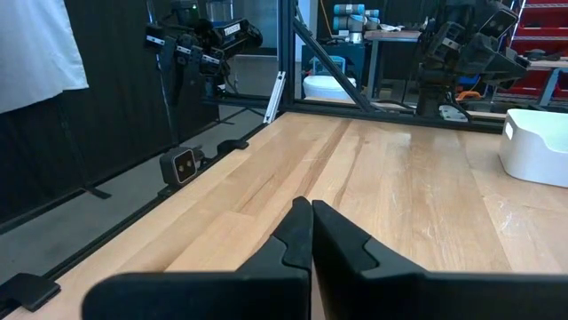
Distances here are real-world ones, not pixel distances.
<question>What's the as-the-crow-flies distance from the point at (253, 232) to the point at (34, 49)? Roughly is fine.</question>
<answer>Roughly 2.3 meters.</answer>
<question>In terms of distance to the camera, which is greater: the point at (253, 232) or the point at (333, 158)?</question>
<answer>The point at (333, 158).</answer>
<question>Distance between the point at (537, 19) and the point at (33, 19) please
Roughly is fine.</question>
<answer>Roughly 4.6 meters.</answer>
<question>In this photo, does the point at (34, 49) lie less than 4 meters from the point the shot was taken from?</question>
<answer>Yes.</answer>
<question>Give an estimate of the distance between the point at (355, 170) and the point at (50, 207). Roughly is fine.</question>
<answer>Roughly 2.5 meters.</answer>
<question>By how much does the camera's distance to the point at (50, 207) exceed its distance to the point at (33, 19)? Roughly is fine.</question>
<answer>Roughly 0.3 meters.</answer>
<question>Estimate the camera's range to the point at (355, 170). Roughly is fine.</question>
<answer>Roughly 0.5 meters.</answer>
